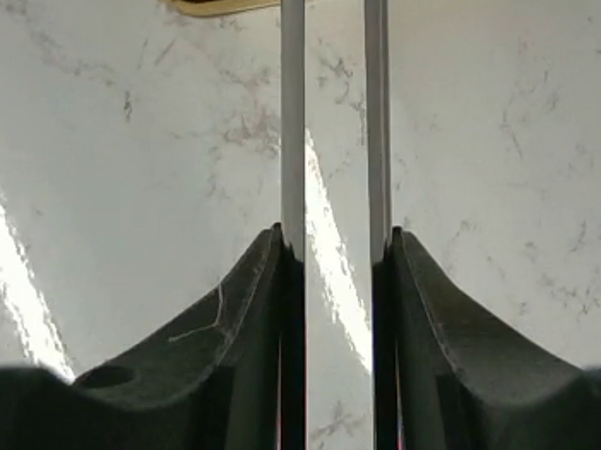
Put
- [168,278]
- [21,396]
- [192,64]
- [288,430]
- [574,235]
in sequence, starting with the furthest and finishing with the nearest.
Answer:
[574,235] > [168,278] > [192,64] > [288,430] > [21,396]

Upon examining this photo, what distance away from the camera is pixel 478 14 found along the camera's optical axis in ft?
1.04

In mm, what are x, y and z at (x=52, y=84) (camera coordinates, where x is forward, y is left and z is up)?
(302, 111, 63)

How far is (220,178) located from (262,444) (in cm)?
23.1

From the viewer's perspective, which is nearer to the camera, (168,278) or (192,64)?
(192,64)

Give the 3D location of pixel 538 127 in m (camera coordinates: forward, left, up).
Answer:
(0.335, -0.123, 0.050)

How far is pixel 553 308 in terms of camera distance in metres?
0.36

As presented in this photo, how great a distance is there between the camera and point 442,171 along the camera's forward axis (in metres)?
0.34

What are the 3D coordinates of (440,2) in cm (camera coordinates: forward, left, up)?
(31.3, -6.8, 10.8)

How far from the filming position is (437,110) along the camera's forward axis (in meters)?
0.33

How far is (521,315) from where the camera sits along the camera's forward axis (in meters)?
0.36

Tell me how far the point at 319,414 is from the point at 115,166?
6.46 inches

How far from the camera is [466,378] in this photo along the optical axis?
2.76 inches

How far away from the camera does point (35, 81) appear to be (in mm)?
301

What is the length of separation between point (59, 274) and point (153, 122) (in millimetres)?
84

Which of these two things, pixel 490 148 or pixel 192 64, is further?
pixel 490 148

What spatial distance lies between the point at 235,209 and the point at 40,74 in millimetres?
107

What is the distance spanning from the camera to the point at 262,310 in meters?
0.10

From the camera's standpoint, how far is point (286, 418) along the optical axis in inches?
4.98

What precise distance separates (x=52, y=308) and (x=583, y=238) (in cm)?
27.2

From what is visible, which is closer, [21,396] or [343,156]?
[21,396]

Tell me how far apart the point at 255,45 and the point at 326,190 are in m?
0.08

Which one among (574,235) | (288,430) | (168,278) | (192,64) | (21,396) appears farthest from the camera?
(574,235)
